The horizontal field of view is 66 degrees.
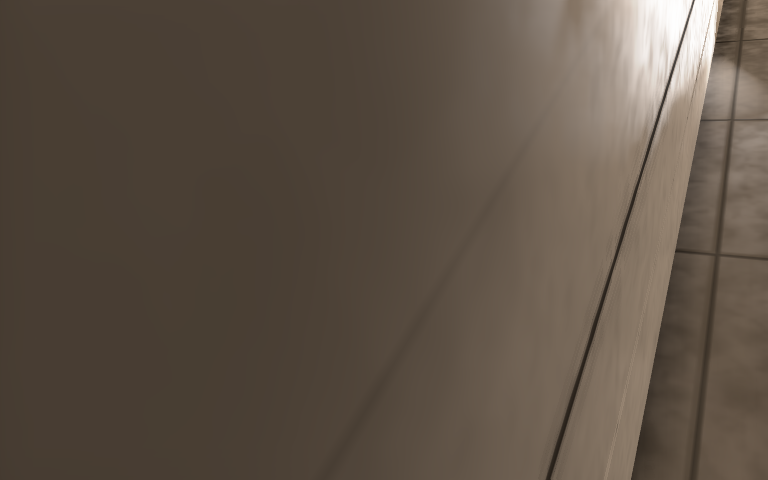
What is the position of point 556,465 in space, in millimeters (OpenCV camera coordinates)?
(78, 102, 266)

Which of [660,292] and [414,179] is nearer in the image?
[414,179]

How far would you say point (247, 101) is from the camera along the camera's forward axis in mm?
79

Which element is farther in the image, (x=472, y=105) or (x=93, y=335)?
(x=472, y=105)

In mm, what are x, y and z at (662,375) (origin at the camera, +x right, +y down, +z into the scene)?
(304, 148, 643)

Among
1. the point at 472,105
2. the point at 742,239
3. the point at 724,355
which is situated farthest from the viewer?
the point at 742,239

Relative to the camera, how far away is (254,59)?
0.079 m

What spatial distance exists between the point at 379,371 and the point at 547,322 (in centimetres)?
13.0

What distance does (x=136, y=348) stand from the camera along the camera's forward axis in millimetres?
67

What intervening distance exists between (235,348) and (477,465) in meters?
0.115

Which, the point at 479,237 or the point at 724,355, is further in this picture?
the point at 724,355

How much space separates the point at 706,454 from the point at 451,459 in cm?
51.8

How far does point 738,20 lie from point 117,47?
1.696 metres

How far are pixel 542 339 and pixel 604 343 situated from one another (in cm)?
14.9

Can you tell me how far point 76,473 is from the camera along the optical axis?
0.062 m

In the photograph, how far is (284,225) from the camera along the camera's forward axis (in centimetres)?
8.8

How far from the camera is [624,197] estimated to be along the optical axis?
1.219 ft

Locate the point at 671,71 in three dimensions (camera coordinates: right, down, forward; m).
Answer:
(0.271, -0.159, 0.555)

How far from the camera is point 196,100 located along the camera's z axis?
0.071m

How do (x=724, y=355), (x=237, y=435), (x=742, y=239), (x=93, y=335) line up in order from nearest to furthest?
(x=93, y=335), (x=237, y=435), (x=724, y=355), (x=742, y=239)

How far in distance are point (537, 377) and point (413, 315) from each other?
0.115m

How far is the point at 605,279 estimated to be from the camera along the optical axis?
1.104 feet

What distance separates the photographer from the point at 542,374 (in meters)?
0.230
